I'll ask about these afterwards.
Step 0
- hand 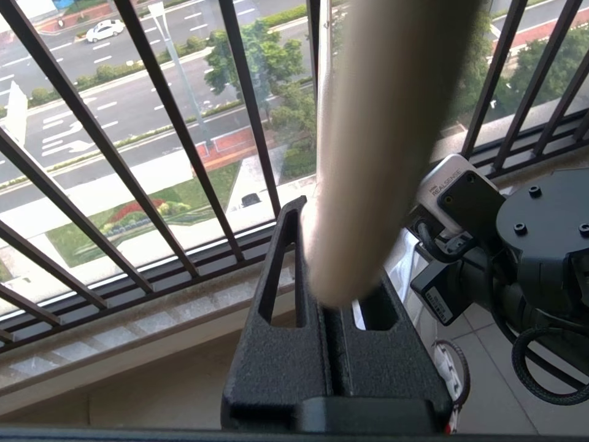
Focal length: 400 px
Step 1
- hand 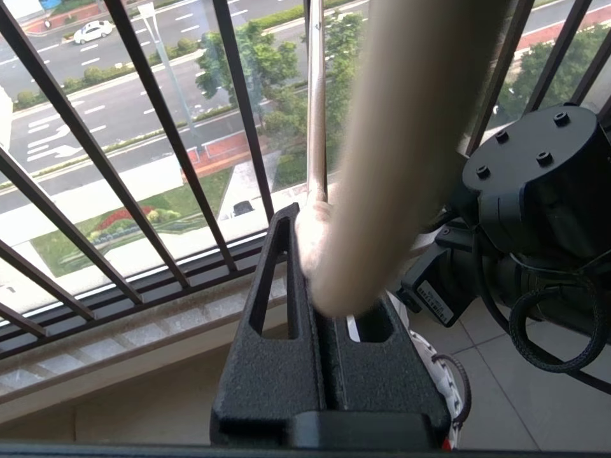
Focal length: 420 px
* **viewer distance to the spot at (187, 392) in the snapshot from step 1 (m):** 1.23
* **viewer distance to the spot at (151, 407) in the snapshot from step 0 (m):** 1.20
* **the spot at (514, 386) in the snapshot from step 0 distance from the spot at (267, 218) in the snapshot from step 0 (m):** 0.92
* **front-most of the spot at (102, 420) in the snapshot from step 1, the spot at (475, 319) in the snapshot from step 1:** spot at (102, 420) in the snapshot from step 1
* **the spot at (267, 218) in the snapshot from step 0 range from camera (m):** 1.19
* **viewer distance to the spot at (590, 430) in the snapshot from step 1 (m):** 1.24
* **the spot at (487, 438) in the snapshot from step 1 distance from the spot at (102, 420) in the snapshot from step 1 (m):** 1.12
